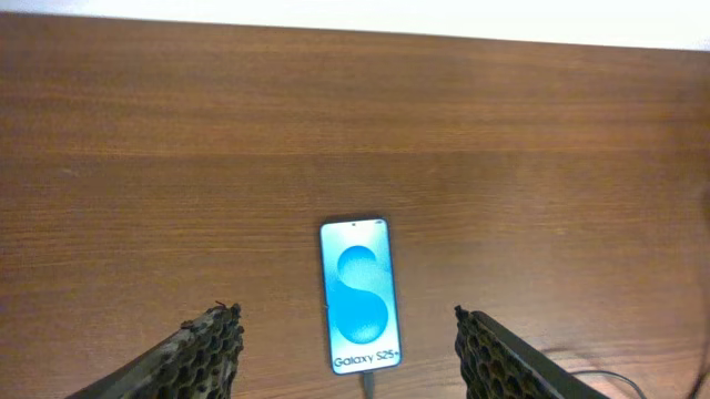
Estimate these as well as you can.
Q: Jaw opening for the phone at pixel <358, 276>, in centimeters? Reply in plain English.
A: roughly 7.3 cm
Q: Distance of the phone at pixel <358, 276> from the lens, in centimeters? Reply in plain English.
A: It's roughly 38.3 cm from the lens.
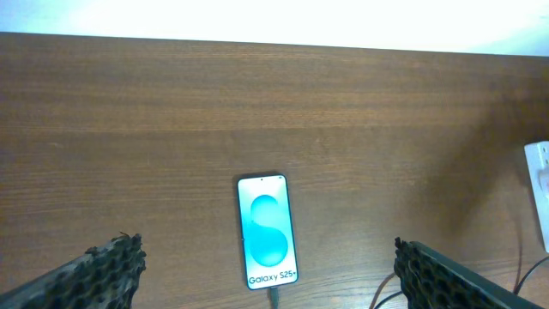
Q: Distance of the phone at pixel <263, 198> from the lens, in centimeters? Reply in plain English.
A: It's roughly 41.3 cm from the lens.
